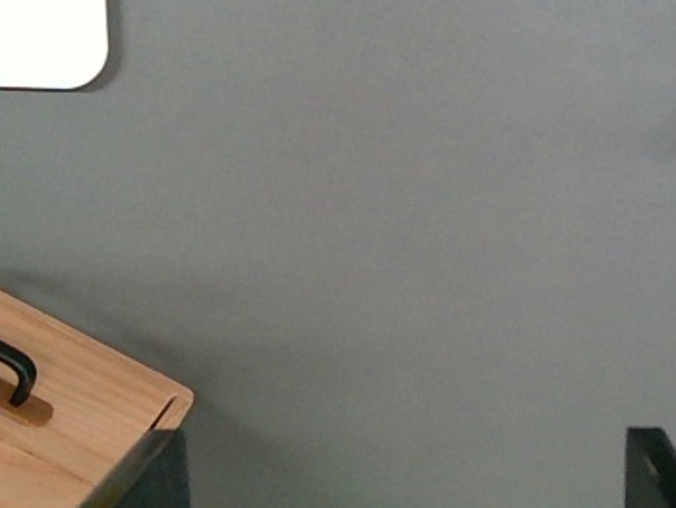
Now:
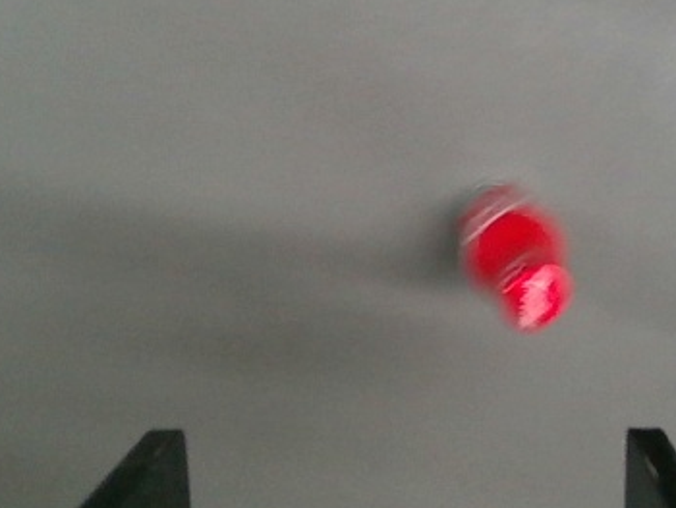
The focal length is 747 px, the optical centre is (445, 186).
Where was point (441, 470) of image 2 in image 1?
out of view
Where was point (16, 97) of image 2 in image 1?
[404, 33]
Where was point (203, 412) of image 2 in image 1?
[566, 272]
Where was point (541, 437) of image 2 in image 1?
out of view
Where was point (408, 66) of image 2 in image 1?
out of view
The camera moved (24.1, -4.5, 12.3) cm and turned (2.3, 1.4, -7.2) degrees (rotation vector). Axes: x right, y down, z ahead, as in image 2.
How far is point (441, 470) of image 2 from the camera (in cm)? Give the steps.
In image 1: out of view, so can't triangulate
Estimated depth ≈ 52.1 cm
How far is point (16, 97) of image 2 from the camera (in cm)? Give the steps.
In image 1: (404, 33)
Lens distortion: small
Without the rotation = (404, 33) rotated by (-2.3, -1.4, 7.2) degrees = (404, 59)
Shift in x = 404 - 16 = 388 px
Pixels from centre = 404 - 445 = -41 px
Depth = (focal length × move right - pixels from centre × move ahead) / shift = (747 × 24.1 - (-41) × 12.3) / 388 = (18002.7 - (-504.3)) / 388 = 18507 / 388 = 47.7 cm
